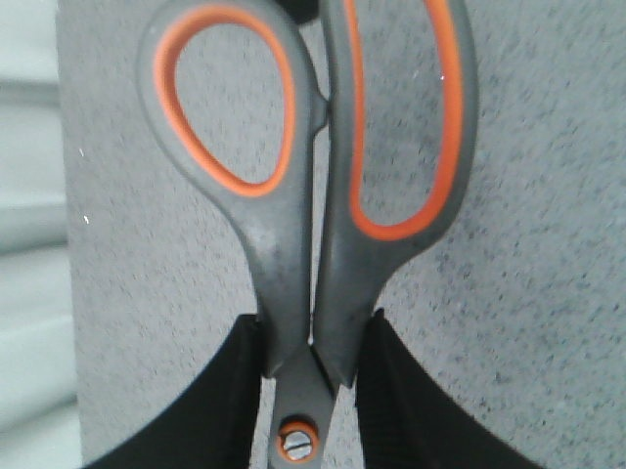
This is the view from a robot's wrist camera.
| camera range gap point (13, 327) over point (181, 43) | 0.311 metres |
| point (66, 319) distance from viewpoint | 0.468 metres |
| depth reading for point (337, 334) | 0.116 metres |
